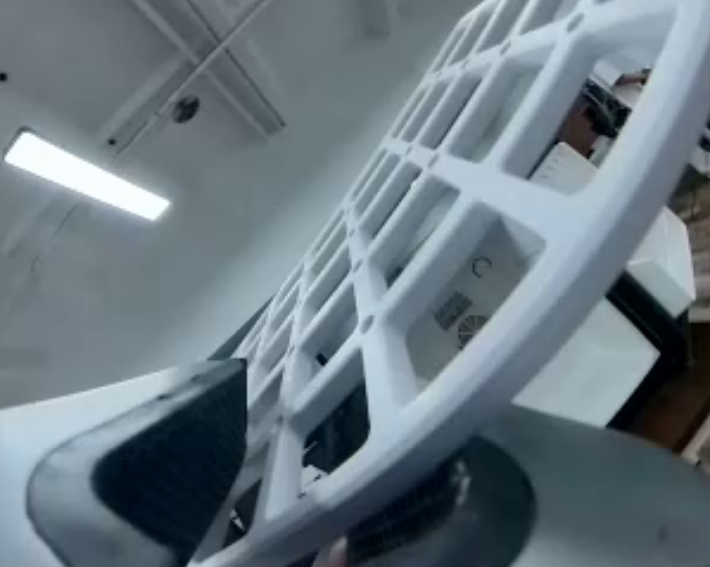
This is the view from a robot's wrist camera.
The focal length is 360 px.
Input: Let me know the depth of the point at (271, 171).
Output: Roughly 3.21m.
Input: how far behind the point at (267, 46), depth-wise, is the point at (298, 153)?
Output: Roughly 0.84m.
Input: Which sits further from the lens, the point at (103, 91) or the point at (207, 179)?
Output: The point at (207, 179).
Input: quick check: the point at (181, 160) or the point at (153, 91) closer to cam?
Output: The point at (153, 91).
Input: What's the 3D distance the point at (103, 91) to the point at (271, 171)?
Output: Roughly 1.69m.
